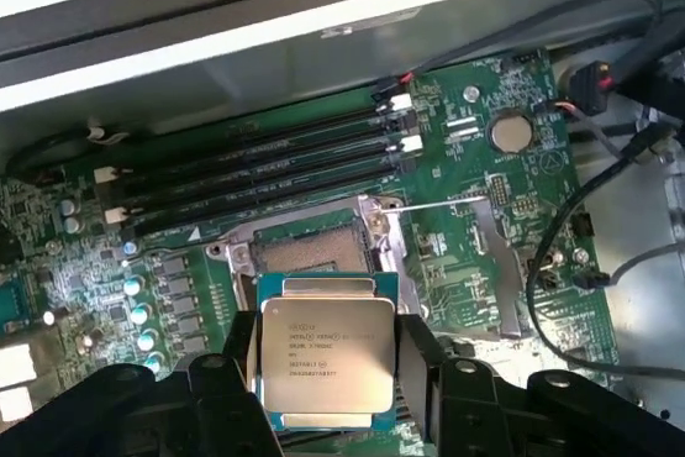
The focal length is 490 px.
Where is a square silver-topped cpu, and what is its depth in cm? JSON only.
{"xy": [328, 347], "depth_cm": 13.8}
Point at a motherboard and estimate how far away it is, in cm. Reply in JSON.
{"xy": [432, 178], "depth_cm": 25.2}
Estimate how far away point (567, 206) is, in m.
0.226
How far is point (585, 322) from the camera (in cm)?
25.3
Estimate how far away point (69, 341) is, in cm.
25.6
